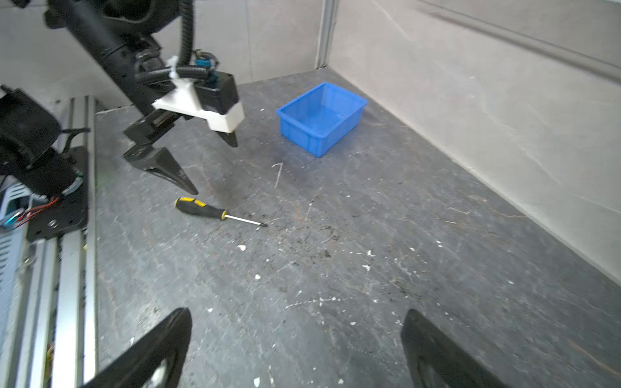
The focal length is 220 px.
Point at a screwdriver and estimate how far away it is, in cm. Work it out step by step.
Pixel: (190, 206)
Opposite edges: (175, 201), (261, 226)
Size in pixels = √((261 - 175)² + (226 - 201)²) = 90 px
Actual size ≈ 14.7 cm
Depth = focal length · actual size / size in pixels = 220 · 14.7 / 90 = 35.9 cm
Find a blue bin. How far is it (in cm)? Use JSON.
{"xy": [322, 115], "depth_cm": 57.7}
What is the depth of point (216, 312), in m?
0.286
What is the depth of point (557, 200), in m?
0.405
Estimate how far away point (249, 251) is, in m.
0.340
